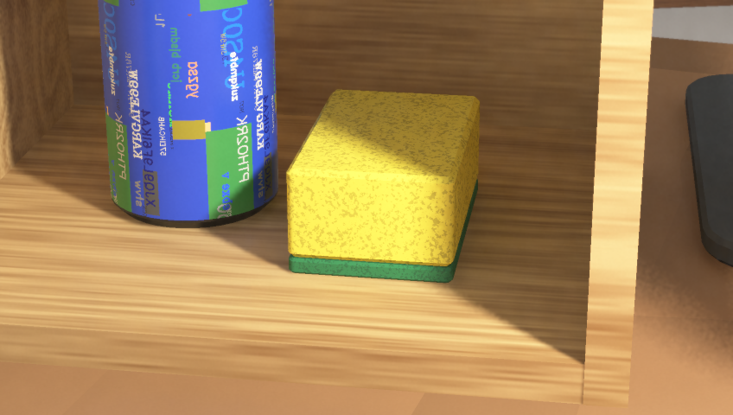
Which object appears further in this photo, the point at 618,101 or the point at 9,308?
the point at 9,308

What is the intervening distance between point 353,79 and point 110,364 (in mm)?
229

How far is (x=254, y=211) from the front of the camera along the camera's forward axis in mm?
647

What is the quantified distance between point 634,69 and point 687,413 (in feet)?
0.381

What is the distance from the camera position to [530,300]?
582 millimetres

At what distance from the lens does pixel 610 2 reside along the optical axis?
491mm

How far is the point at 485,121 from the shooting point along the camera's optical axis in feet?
2.453

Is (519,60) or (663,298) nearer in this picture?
(663,298)

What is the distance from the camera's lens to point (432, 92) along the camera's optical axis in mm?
746

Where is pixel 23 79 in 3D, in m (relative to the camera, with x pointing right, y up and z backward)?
(-0.144, 0.054, -0.709)

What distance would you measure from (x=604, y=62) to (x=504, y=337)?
0.106m

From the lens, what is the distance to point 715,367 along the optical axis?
0.567 metres

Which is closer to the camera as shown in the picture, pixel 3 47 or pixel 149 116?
pixel 149 116

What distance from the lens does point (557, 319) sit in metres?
0.568

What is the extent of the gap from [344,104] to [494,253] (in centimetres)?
8.6

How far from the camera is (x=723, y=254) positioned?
2.102 feet

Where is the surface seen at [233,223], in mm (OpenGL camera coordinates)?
(-51, -6, -646)
